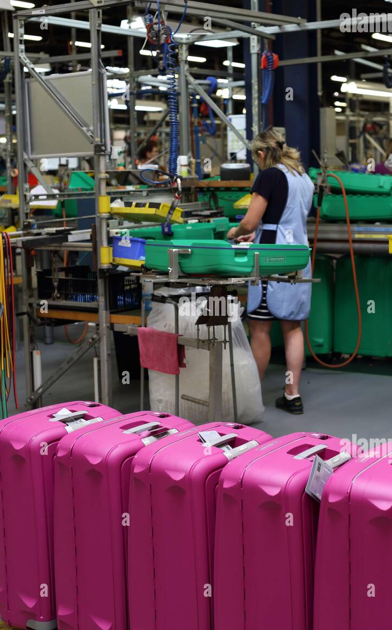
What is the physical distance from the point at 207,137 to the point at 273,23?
25.3 feet

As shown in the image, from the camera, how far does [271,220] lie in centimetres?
533

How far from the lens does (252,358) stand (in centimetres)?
511

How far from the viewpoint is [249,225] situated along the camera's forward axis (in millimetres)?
5246

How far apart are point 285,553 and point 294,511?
113mm

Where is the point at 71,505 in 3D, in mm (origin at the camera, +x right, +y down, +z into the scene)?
(-385, 592, 2672)

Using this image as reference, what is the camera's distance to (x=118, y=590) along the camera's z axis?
8.52 ft

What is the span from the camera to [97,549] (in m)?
2.62

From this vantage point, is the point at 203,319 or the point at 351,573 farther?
the point at 203,319

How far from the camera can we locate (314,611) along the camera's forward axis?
2246 millimetres

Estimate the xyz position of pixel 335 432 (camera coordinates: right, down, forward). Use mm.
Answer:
(794, 673, 4910)

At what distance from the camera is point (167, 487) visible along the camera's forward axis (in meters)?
2.44

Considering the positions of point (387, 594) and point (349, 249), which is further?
point (349, 249)

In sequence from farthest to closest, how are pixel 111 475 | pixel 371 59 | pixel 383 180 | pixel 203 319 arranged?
pixel 371 59 > pixel 383 180 > pixel 203 319 > pixel 111 475

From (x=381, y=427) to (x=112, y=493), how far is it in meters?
2.78

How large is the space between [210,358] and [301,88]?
13.4 feet

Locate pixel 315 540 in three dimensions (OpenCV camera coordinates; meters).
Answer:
(0.32, 0.61, 2.32)

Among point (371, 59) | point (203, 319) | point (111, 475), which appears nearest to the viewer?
point (111, 475)

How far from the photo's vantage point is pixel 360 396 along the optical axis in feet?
18.8

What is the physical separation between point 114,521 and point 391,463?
84 centimetres

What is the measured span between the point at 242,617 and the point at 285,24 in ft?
16.1

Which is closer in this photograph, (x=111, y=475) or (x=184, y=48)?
(x=111, y=475)

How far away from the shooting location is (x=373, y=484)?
2.17m
